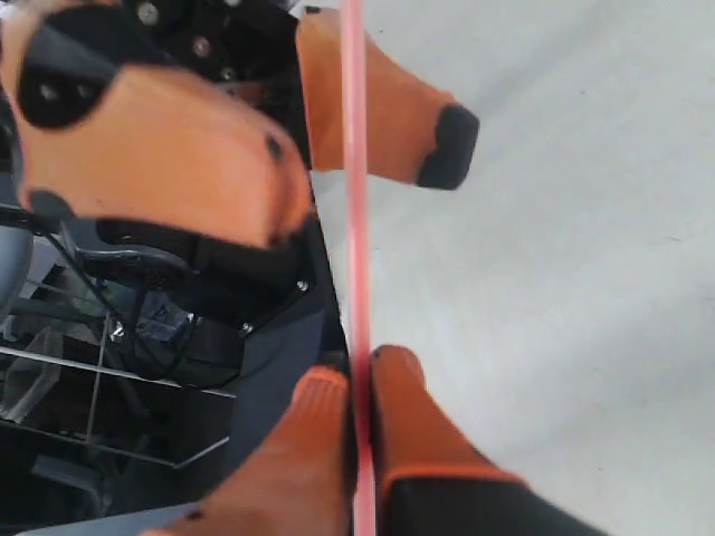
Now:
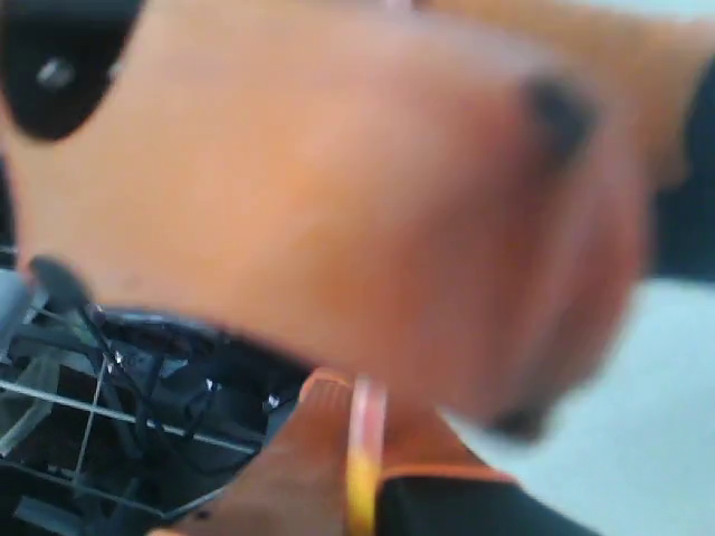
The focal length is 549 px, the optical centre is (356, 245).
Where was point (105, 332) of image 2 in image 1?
[88, 269]
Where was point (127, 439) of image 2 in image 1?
[133, 399]
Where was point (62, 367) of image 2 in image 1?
[65, 338]
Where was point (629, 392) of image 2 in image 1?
[535, 285]
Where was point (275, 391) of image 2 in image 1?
[248, 320]
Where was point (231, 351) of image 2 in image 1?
[203, 281]
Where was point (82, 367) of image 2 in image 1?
[84, 337]
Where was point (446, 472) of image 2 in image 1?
on the gripper
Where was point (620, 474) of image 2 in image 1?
[525, 350]
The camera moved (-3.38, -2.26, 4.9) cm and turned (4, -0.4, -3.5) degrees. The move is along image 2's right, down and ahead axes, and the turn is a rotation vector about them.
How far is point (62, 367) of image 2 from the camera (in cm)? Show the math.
Match in image 1: (65, 338)
Lens distortion: small
Without the rotation = (65, 338) rotated by (-4, 0.4, 3.5) degrees = (60, 359)
Parallax in y = 359 − 367 = -8 px, too small to triangulate
Depth ≈ 242.1 cm
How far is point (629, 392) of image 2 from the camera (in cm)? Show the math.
Match in image 1: (535, 285)
Lens distortion: small
Without the rotation = (535, 285) rotated by (-4, 0.4, 3.5) degrees = (537, 335)
Parallax in x = 537 − 629 = -92 px
Pixels from centre = 537 − 356 = 181 px
Depth = (focal length × move right − pixels from centre × move ahead) / parallax = (549 × (-3.38) − 181 × 4.9) / (-92) = (-1855.62 − 886.9) / (-92) = -2742.52 / (-92) = 29.8 cm
